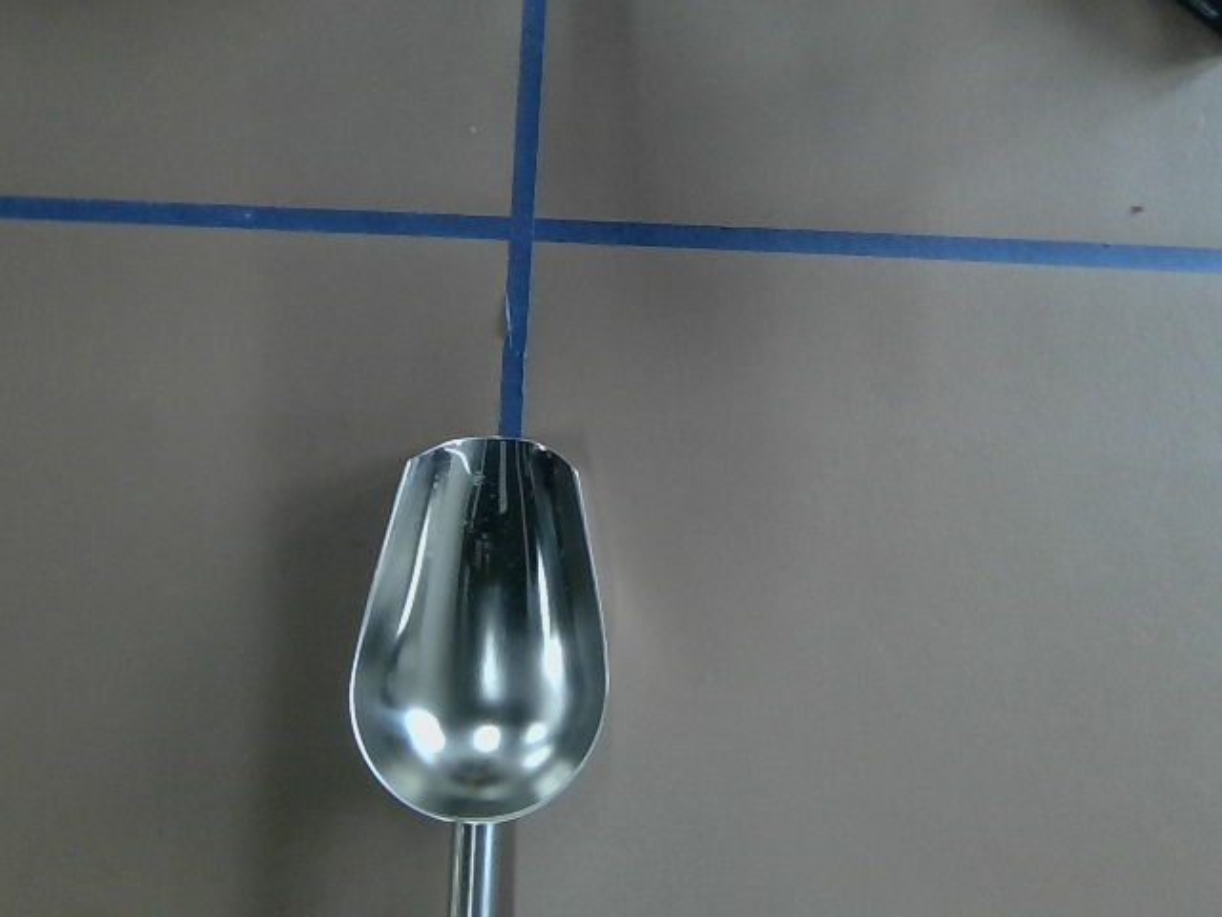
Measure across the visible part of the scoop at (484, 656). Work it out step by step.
Real size ≈ 15.0 cm
Edges: (453, 822), (526, 439)
Size in pixels = √((526 − 453)² + (822 − 439)²) = 390 px
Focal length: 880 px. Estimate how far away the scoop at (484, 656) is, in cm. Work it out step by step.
Distance = focal length × real size ÷ size in pixels = 880 × 15.0 ÷ 390 = 33.8 cm
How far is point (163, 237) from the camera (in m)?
0.384
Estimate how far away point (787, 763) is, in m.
0.373
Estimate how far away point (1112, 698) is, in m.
0.372
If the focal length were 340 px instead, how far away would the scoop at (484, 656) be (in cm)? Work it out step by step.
Distance = focal length × real size ÷ size in pixels = 340 × 15.0 ÷ 390 = 13.1 cm
